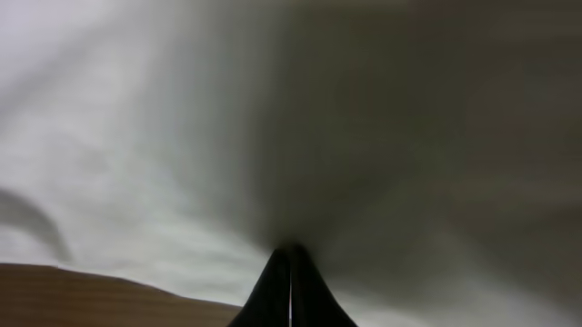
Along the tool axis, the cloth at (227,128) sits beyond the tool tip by 1 centimetre.
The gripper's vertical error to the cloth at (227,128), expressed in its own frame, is 4 centimetres up.
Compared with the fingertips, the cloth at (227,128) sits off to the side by 2 centimetres to the left.
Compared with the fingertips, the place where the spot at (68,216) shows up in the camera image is higher.
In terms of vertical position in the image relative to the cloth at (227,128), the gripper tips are further down.
